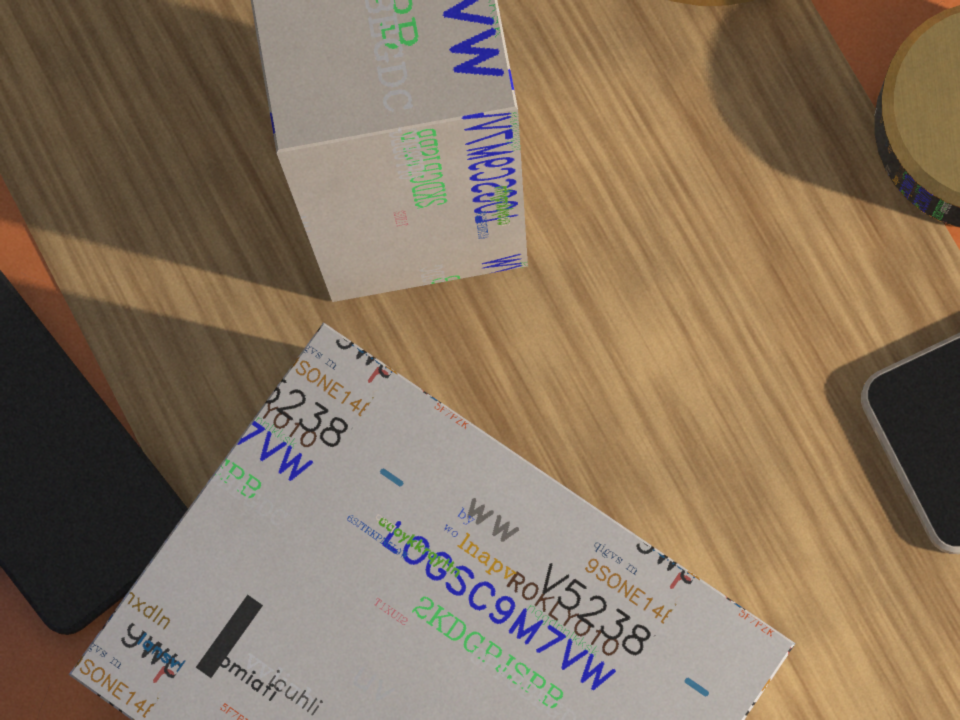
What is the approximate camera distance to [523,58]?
1.074 meters

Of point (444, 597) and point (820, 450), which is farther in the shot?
point (820, 450)

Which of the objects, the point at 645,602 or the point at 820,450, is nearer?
the point at 645,602

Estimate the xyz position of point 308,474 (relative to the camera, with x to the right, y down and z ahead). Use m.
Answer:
(-0.063, 0.042, 0.982)

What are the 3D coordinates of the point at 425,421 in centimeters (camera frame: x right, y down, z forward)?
(-2.0, 2.3, 98.4)

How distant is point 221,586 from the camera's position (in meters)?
0.974

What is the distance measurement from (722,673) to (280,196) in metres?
0.264

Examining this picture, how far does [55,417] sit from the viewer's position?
104.1 cm

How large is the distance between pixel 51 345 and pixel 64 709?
141 millimetres

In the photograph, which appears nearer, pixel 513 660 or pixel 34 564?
pixel 513 660

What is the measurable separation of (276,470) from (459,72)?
0.639 ft

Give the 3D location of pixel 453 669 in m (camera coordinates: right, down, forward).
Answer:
(-0.010, 0.111, 0.965)

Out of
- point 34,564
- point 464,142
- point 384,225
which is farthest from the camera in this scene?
point 34,564

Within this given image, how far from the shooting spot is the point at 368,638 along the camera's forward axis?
0.968 metres

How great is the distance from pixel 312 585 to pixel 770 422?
194mm

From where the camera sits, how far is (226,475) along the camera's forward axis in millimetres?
983

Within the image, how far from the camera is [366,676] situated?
3.168 ft

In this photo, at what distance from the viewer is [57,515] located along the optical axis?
1032mm

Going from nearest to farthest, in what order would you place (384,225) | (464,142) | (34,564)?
(464,142)
(384,225)
(34,564)

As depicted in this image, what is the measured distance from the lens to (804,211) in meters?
1.056

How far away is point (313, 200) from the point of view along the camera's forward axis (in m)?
0.913

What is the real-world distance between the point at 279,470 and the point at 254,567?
0.120 feet

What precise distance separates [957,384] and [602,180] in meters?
0.160
